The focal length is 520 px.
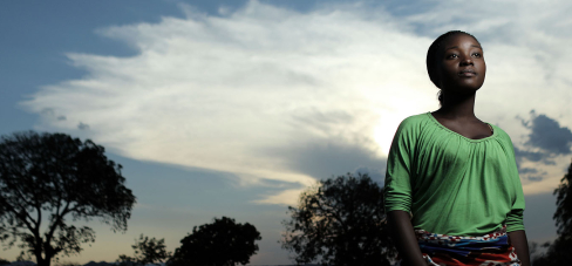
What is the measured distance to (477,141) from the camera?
203 cm

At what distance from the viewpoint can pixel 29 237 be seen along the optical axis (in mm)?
30164

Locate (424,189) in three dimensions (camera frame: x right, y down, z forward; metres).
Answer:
(0.53, 0.21, 1.95)

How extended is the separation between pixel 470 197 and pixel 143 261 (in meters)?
62.1

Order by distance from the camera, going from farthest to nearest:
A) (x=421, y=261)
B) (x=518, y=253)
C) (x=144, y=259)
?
1. (x=144, y=259)
2. (x=518, y=253)
3. (x=421, y=261)

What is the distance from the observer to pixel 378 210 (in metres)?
31.4

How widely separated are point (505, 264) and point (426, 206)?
367 mm

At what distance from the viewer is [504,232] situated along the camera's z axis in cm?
198

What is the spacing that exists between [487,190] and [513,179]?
0.73ft

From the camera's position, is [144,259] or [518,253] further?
[144,259]

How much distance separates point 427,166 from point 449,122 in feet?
0.82

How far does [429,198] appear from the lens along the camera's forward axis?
1.94 m

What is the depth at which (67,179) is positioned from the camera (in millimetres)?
29981

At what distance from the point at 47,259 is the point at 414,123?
32027 mm

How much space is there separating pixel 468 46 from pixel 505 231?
29.6 inches

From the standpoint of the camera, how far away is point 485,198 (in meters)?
1.96

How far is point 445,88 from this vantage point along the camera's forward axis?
2119mm

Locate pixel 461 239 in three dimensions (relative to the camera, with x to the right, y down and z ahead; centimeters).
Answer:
(63, 38, 184)

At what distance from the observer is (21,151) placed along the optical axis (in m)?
29.7

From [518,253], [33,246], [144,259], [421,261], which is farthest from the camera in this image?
[144,259]

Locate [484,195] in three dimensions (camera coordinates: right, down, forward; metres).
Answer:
(0.76, 0.24, 1.96)

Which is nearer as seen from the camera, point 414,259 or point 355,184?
point 414,259

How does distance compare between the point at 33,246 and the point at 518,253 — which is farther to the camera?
the point at 33,246
